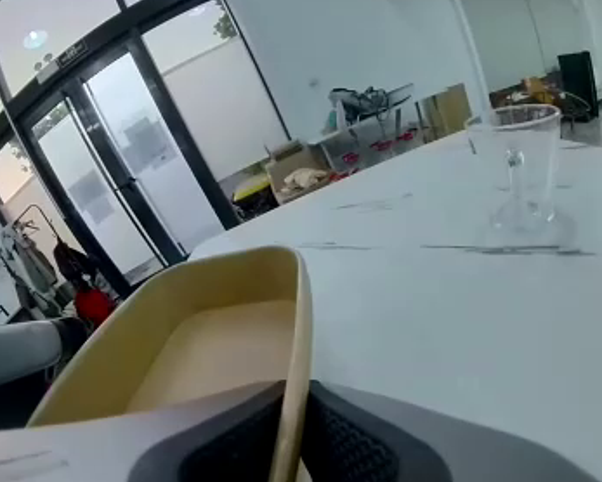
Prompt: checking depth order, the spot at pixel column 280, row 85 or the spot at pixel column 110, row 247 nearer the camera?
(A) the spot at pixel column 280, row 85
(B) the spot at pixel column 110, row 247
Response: A

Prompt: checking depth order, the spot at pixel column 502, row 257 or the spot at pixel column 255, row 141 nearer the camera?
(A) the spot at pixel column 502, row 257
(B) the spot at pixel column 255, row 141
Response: A

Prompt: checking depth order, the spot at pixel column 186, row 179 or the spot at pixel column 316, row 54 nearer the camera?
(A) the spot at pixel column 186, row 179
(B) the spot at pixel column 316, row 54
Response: B

